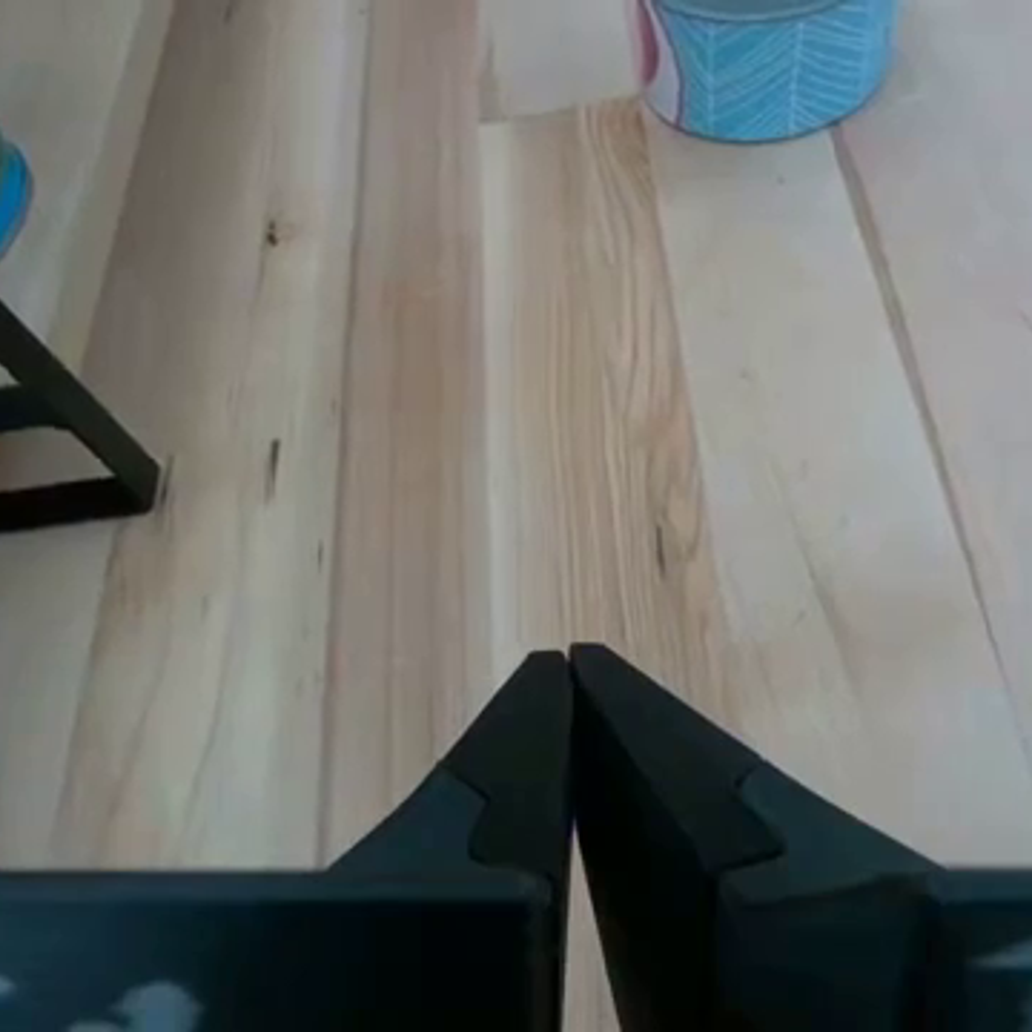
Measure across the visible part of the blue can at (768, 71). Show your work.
Real size ≈ 5.9 cm
Edges: (643, 71), (887, 71)
Size in pixels = 887 − 643 = 244 px
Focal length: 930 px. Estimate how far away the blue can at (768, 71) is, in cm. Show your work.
Distance from the camera = focal length × real size ÷ size in pixels = 930 × 5.9 ÷ 244 = 22.5 cm
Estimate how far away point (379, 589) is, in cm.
19.2
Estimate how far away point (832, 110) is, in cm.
22.2
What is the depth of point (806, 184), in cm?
22.3
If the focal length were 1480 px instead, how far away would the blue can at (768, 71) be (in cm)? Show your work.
Distance from the camera = focal length × real size ÷ size in pixels = 1480 × 5.9 ÷ 244 = 35.8 cm
